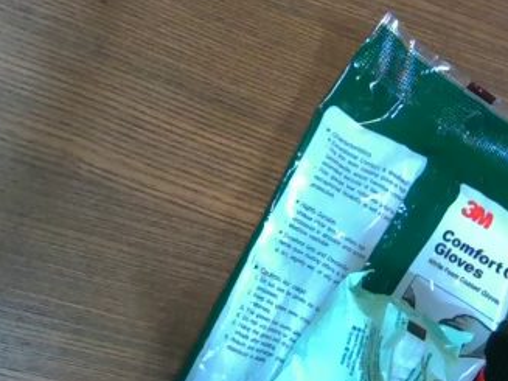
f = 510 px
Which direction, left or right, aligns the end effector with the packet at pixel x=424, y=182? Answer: Right
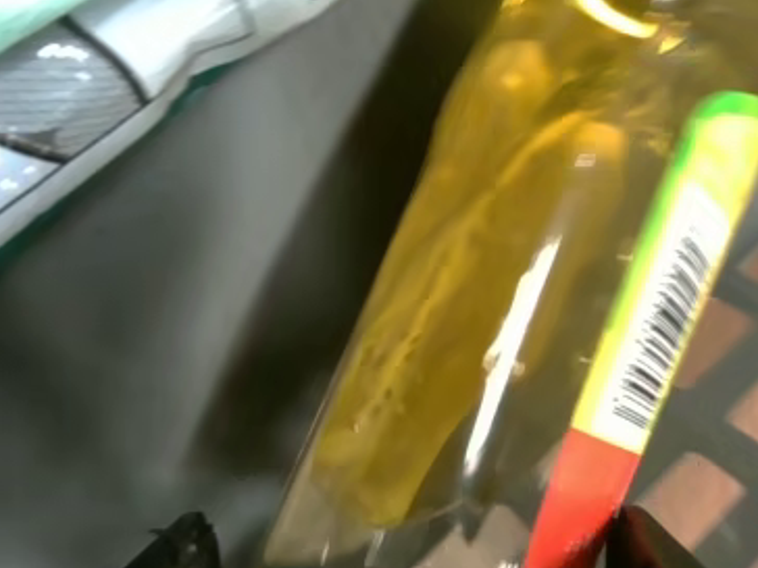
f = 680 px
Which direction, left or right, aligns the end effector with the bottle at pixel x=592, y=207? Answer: Right
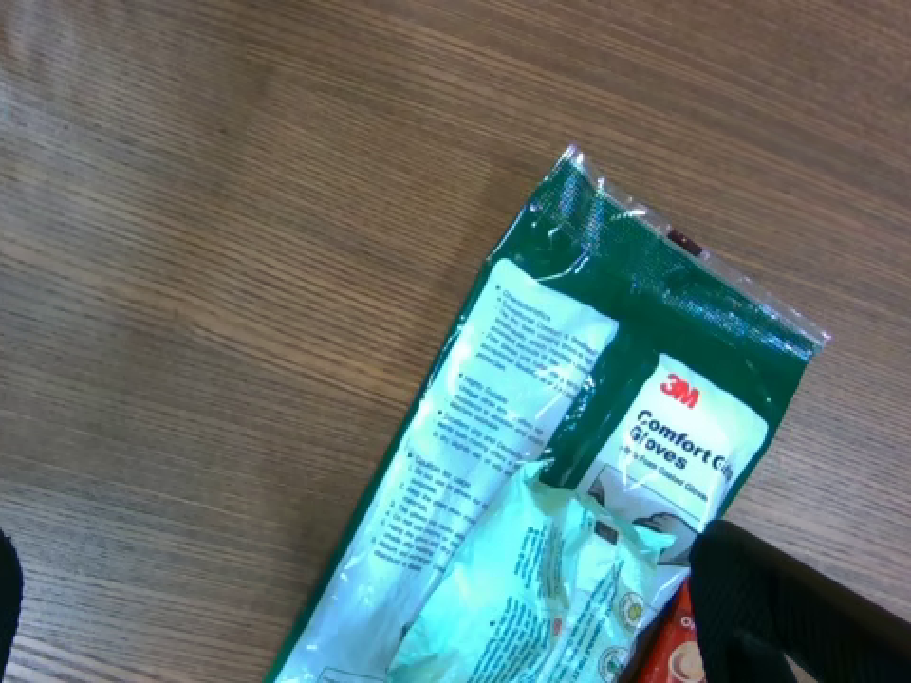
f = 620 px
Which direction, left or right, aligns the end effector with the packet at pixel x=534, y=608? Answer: Right
